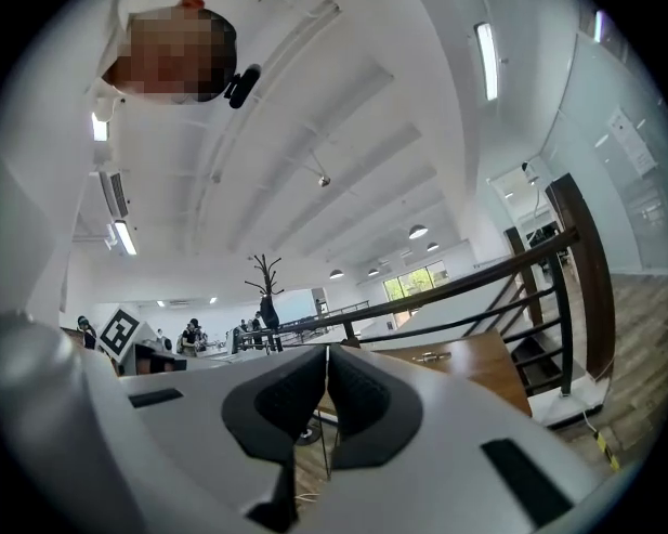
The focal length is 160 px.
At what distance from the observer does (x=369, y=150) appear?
119.65 inches

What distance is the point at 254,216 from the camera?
391.2 cm

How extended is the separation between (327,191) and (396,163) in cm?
185.8

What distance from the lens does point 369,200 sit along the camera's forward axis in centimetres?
465.3

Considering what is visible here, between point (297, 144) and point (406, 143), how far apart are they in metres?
2.284

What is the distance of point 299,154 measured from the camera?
2.696m

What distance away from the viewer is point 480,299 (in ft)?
6.075

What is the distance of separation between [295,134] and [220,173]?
1441mm

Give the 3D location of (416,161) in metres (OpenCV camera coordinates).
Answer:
(2.061, -2.620, 3.442)

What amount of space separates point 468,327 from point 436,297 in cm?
185.5

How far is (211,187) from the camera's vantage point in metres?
2.402

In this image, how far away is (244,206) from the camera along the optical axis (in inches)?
141.62

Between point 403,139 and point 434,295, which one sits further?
point 403,139

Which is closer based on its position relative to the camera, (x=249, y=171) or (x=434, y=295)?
(x=434, y=295)

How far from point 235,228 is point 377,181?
4158mm

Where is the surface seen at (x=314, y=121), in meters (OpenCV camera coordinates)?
(-0.309, -2.378, 2.154)

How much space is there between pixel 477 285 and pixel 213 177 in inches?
143.17

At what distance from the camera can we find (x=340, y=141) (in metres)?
2.689

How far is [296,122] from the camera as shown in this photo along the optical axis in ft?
6.917

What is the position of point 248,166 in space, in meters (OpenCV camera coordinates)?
(-1.618, -1.920, 2.612)
